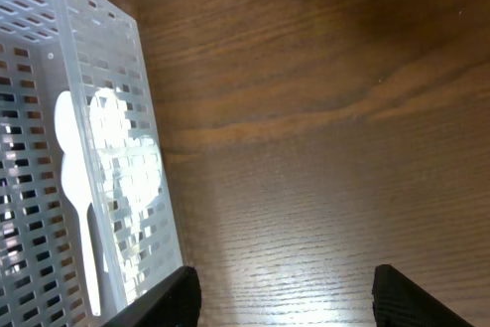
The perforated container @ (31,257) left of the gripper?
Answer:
yes
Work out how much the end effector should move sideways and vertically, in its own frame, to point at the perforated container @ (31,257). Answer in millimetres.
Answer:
left 209 mm / down 103 mm
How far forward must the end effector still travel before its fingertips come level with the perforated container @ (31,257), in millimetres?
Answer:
139 mm
